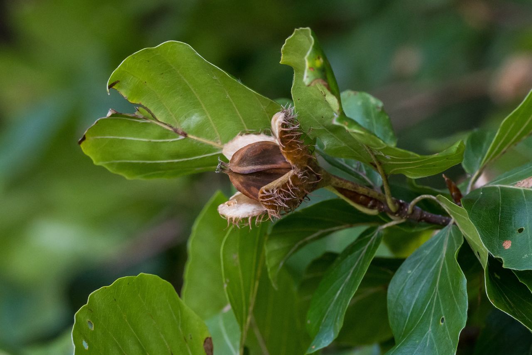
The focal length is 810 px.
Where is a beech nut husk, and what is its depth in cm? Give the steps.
Location: (269, 172)
Endpoints: (237, 224), (298, 124)
Apparent size = sqrt((298 - 237)**2 + (224 - 124)**2) = 117 px
Real size ~ 2.4 cm
Depth = focal length * real size / apparent size = 810 * 2.4 / 117 = 16.6 cm
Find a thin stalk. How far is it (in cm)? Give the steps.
Location: (385, 182)
Endpoints: (365, 145), (395, 212)
Apparent size = sqrt((395 - 365)**2 + (212 - 145)**2) = 73 px
Real size ~ 1.6 cm
Depth = focal length * real size / apparent size = 810 * 1.6 / 73 = 17.8 cm
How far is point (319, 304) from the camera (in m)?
0.18
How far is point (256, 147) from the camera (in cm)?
16.5
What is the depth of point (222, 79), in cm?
17.2
